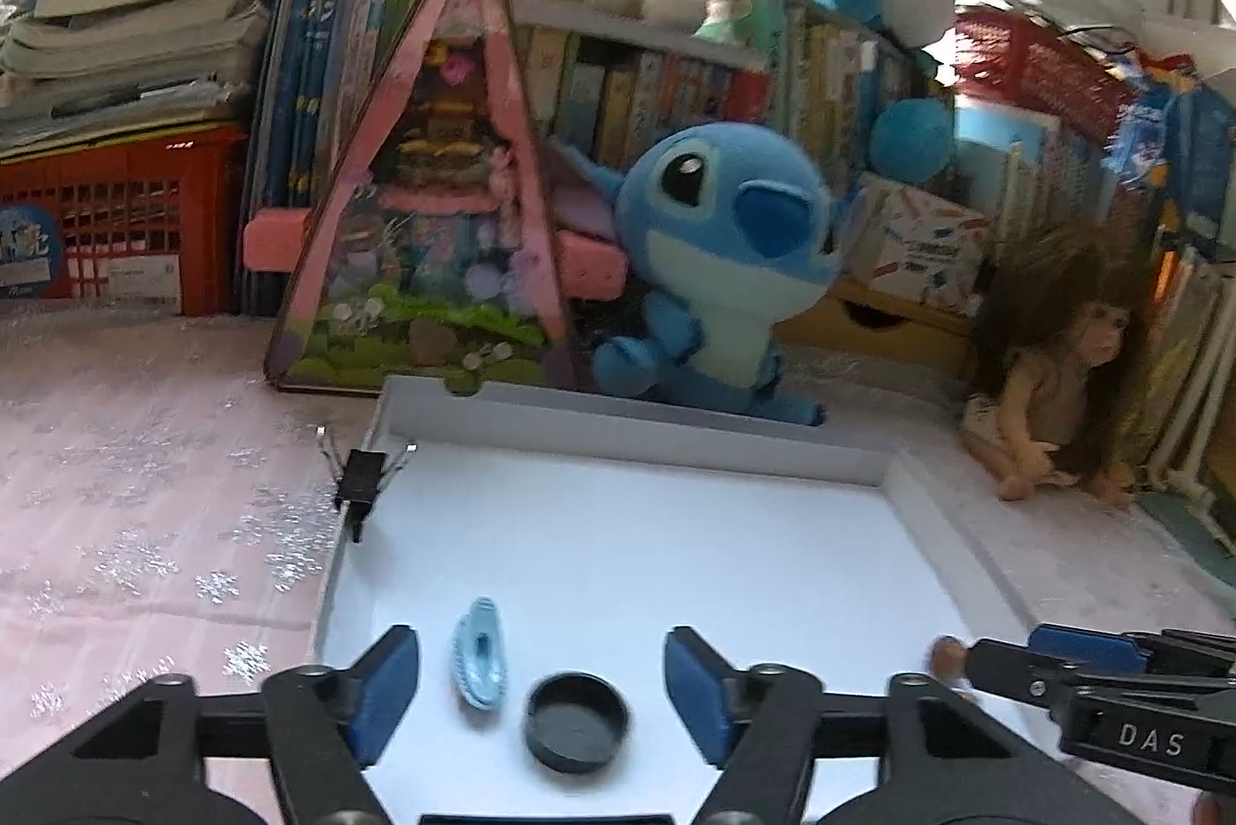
The black round lid at pixel x=576, y=717 is approximately 3.3 centimeters in width.
From the viewpoint of this photo, the black round lid at pixel x=576, y=717 is 20.1 centimeters away.
The depth of the blue toy at pixel x=726, y=220 is 33.4 centimeters.
